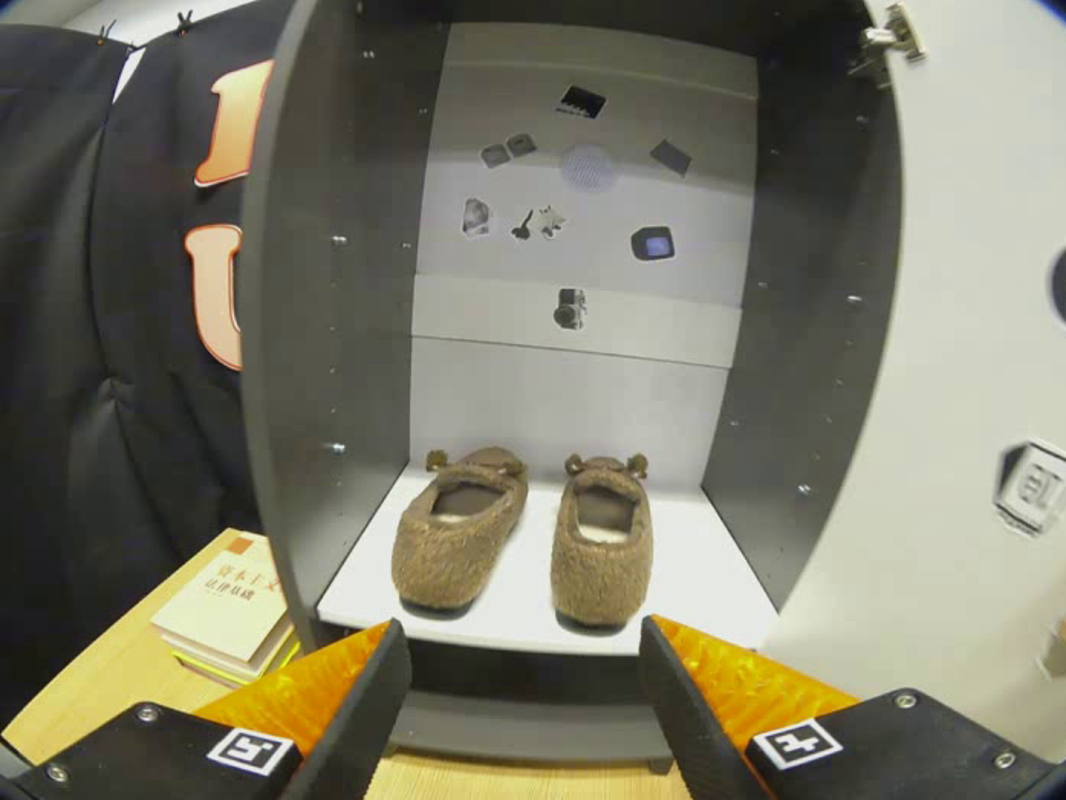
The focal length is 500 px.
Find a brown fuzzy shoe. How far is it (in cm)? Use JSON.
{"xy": [598, 571], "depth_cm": 30.1}
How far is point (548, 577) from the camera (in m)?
0.37
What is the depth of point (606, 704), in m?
0.41
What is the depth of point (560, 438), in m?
0.55
